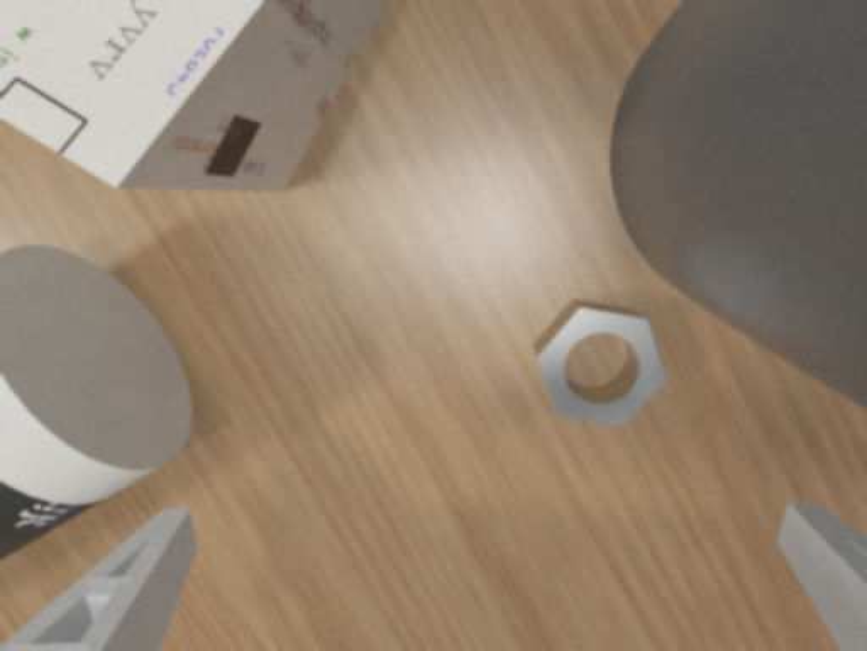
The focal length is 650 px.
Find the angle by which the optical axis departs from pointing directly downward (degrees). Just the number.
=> 12
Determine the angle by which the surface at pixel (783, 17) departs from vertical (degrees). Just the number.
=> 1
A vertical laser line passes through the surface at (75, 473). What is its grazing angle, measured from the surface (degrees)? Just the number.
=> 48
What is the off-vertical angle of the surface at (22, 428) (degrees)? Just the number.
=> 76
